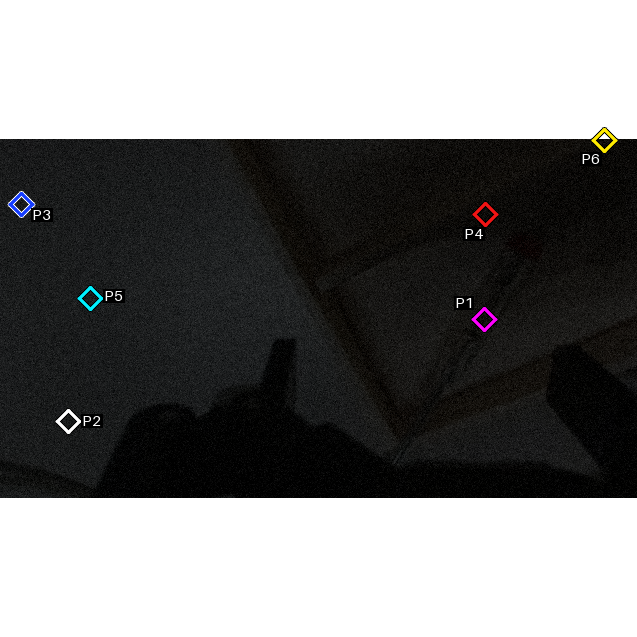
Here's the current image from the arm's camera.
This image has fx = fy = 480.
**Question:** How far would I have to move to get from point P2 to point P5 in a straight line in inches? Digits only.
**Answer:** 3.2

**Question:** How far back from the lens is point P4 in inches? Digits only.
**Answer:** 8.3

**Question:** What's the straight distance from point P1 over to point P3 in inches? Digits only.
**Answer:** 9.0

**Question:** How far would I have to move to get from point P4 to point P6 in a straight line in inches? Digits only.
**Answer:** 2.1

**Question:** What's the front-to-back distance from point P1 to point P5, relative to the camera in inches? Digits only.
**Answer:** 1.5

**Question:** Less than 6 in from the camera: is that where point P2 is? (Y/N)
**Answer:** N

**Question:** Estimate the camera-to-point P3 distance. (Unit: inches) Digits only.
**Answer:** 9.4

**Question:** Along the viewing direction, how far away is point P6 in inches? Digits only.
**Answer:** 7.4

